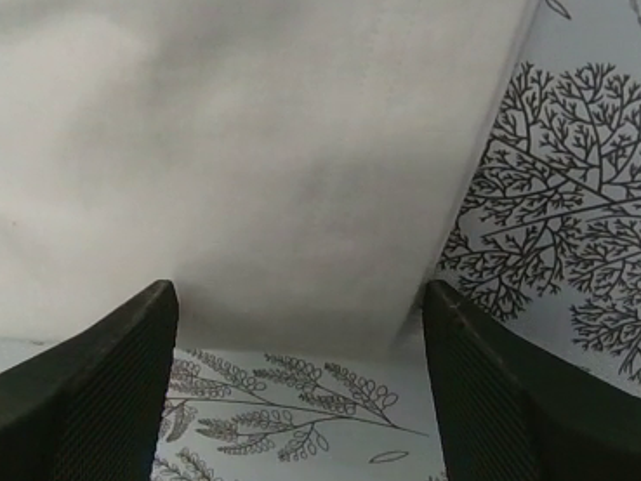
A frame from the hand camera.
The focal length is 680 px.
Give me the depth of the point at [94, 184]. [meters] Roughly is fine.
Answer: 0.16 meters
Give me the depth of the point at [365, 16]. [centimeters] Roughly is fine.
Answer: 13 centimeters
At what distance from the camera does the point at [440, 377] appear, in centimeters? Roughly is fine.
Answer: 13 centimeters
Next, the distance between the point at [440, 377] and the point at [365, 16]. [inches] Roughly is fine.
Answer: 3 inches
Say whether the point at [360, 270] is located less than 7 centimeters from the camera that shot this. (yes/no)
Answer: no
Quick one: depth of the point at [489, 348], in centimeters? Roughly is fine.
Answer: 10 centimeters
